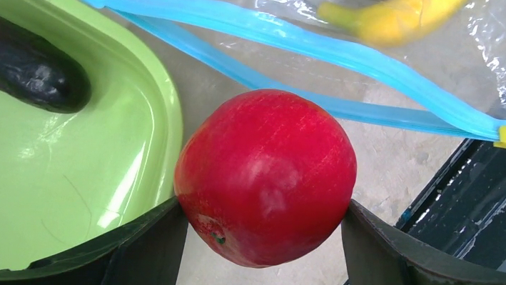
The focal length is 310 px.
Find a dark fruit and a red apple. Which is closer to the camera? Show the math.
Dark fruit: pixel (27, 65), depth ≈ 19.2 cm
Red apple: pixel (265, 176), depth ≈ 10.9 cm
Compare the depths: 10.9 < 19.2
Closer to the camera: red apple
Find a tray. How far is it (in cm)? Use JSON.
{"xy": [66, 173], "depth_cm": 24.2}
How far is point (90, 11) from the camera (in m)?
0.158
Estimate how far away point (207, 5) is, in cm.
14.2
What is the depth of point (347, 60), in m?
0.135
